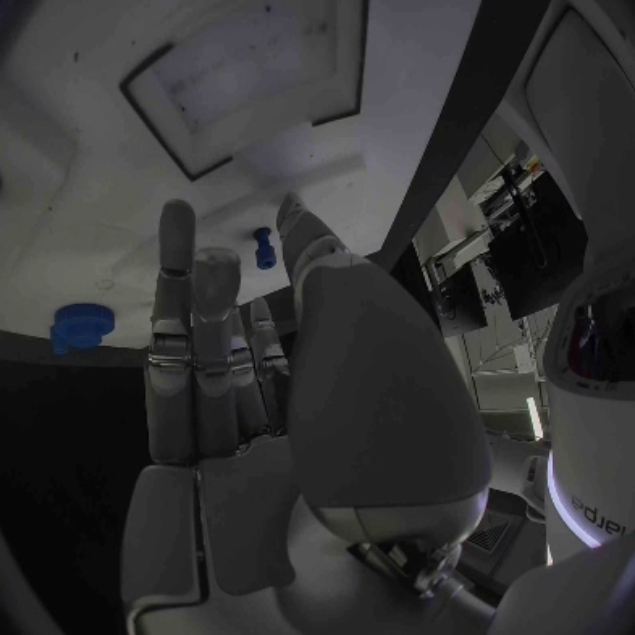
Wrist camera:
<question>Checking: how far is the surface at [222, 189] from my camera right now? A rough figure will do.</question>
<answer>Roughly 4 in</answer>
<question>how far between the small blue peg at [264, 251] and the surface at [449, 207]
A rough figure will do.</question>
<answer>Roughly 63 in</answer>
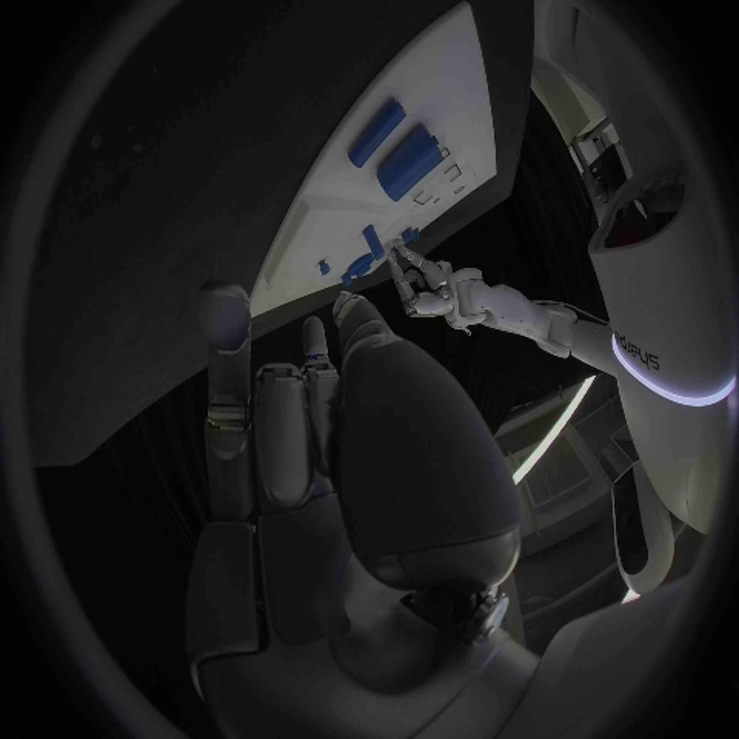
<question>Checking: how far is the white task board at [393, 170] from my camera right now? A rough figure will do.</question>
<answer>Roughly 6 in</answer>
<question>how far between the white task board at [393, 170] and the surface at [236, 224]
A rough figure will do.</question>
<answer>Roughly 5 in</answer>
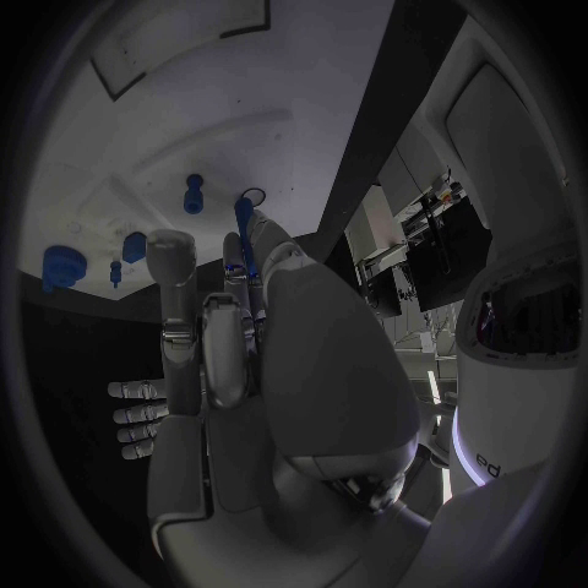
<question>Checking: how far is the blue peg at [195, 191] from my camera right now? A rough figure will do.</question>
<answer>Roughly 4 in</answer>
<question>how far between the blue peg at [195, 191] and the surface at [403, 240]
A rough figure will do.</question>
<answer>Roughly 69 in</answer>
